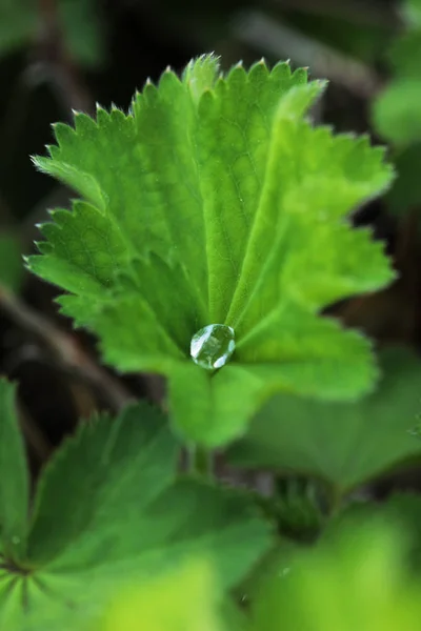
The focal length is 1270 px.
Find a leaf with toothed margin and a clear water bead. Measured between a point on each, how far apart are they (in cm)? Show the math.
Leaf with toothed margin: at (219, 239), depth: about 14.8 cm
Clear water bead: at (213, 346), depth: about 14.2 cm
Difference across the image: about 1.2 cm
Depth difference = 14.8 - 14.2 = 0.6 cm
Total distance = sqrt(difference across the image^2 + depth difference^2) = sqrt(1.2^2 + 0.6^2) = 1.3 cm
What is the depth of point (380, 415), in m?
0.19
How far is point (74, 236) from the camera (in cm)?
14.5
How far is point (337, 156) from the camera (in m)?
0.13
